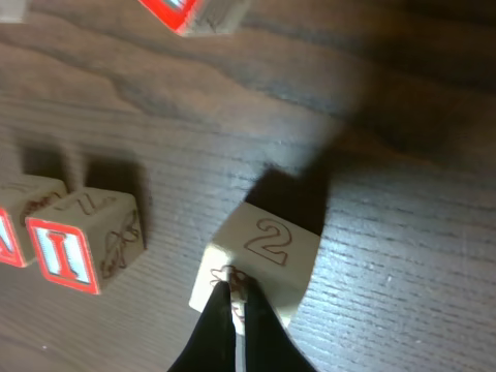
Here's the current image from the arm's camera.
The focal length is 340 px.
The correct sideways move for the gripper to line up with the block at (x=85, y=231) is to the left.
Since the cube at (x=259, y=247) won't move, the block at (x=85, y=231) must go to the right in the image to meet it.
